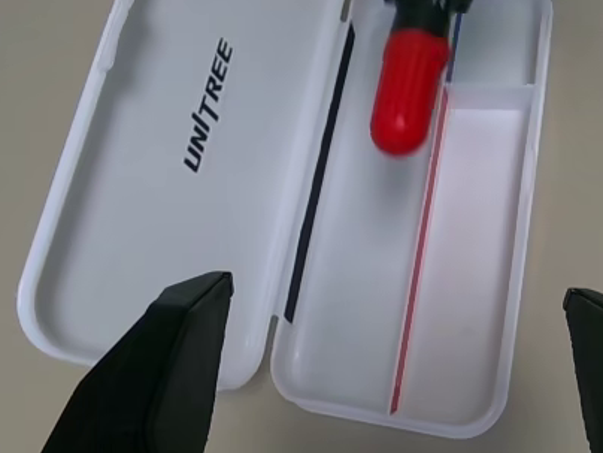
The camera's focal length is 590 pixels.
Estimate the camera's range to the spot at [287, 325]. I need it in mm. A rough figure will do.
222
Estimate the camera's range to the spot at [545, 272]. I need it in mm. A rough figure will do.
205
Which is the more faraway one, the spot at [39, 302] or the spot at [532, 204]?
spot at [532, 204]
depth from camera for the spot at [255, 358]
I need it in mm. A rough figure will do.
213
